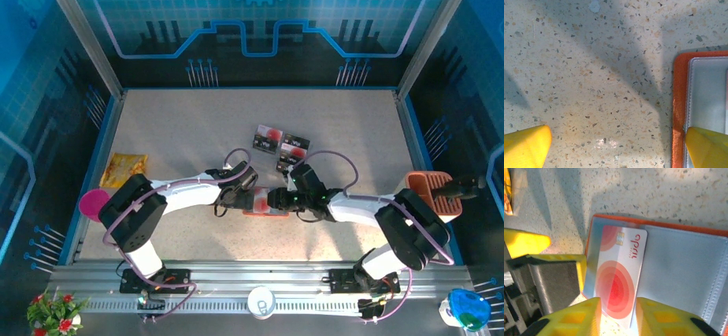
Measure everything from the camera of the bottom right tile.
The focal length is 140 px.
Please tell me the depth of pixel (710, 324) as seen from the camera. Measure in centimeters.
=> Roughly 8.5 centimeters
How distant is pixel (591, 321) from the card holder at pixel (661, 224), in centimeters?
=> Roughly 8.6 centimeters
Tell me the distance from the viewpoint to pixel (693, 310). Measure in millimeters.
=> Roughly 89 millimeters
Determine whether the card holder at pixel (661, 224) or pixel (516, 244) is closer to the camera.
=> The card holder at pixel (661, 224)
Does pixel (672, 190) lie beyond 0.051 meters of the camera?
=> Yes
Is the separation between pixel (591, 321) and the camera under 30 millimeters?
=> No
